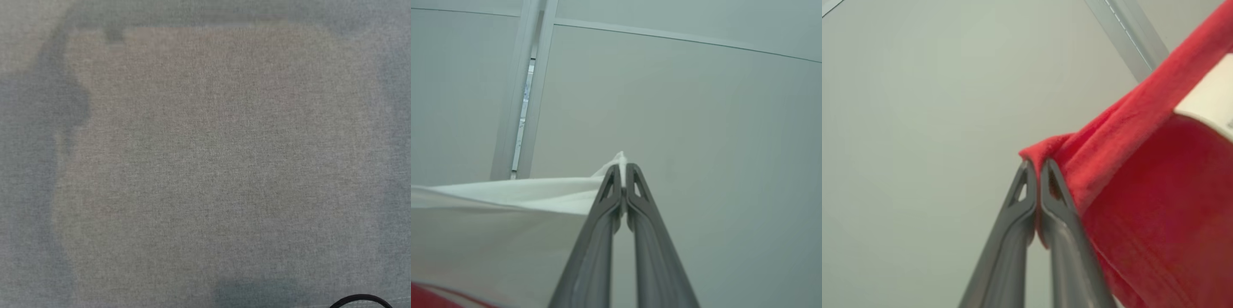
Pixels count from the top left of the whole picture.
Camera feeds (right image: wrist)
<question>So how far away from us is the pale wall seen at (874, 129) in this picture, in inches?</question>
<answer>~19.1 inches</answer>
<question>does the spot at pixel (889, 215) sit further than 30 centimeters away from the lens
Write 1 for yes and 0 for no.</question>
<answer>1</answer>
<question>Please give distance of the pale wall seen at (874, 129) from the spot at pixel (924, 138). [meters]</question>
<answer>~0.098 meters</answer>
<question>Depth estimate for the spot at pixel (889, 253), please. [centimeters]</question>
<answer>~49.3 centimeters</answer>
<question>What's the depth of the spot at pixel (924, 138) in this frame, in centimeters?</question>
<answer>~48.2 centimeters</answer>
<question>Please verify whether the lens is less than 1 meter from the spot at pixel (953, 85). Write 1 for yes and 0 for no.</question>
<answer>1</answer>
